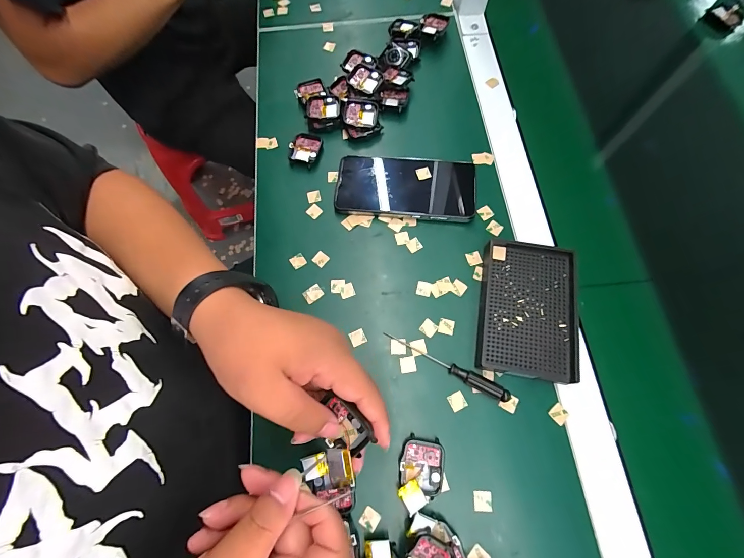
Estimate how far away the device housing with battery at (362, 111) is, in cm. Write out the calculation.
Edges: (341, 113), (378, 113)
Physical size parallel to the image plane ≈ 4.8 cm
Size in pixels = 378 - 341 = 37 px
Focal length ≈ 330 px
Distance = focal length · physical size / size in pixels = 330 · 4.8 / 37 = 42.8 cm
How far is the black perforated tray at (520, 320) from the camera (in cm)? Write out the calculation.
Edges: (528, 242), (528, 377)
Physical size parallel to the image plane ≈ 13.8 cm
Size in pixels = 377 - 242 = 135 px
Distance = focal length · physical size / size in pixels = 330 · 13.8 / 135 = 33.7 cm
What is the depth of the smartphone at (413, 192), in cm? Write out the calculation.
Edges: (336, 183), (475, 192)
Physical size parallel to the image plane ≈ 16.6 cm
Size in pixels = √((475 - 336)² + (192 - 183)²) = 139 px
Distance = focal length · physical size / size in pixels = 330 · 16.6 / 139 = 39.4 cm
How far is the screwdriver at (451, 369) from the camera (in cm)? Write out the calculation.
Edges: (383, 333), (510, 399)
Physical size parallel to the image plane ≈ 14.2 cm
Size in pixels = √((510 - 383)² + (399 - 333)²) = 143 px
Distance = focal length · physical size / size in pixels = 330 · 14.2 / 143 = 32.8 cm
